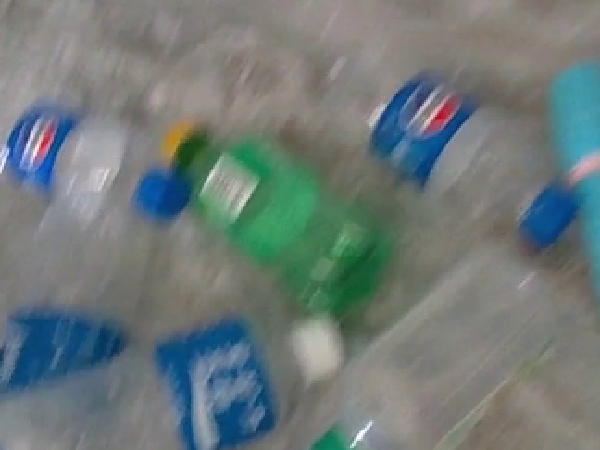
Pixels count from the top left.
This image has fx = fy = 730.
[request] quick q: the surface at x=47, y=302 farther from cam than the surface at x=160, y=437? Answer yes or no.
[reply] Yes
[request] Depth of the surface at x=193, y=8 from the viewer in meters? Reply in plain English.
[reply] It's roughly 0.567 m from the lens.
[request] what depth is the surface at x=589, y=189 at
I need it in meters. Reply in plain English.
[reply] The camera is 0.359 m from the surface at x=589, y=189.
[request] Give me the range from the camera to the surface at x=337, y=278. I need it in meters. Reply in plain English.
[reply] That's 0.369 m.
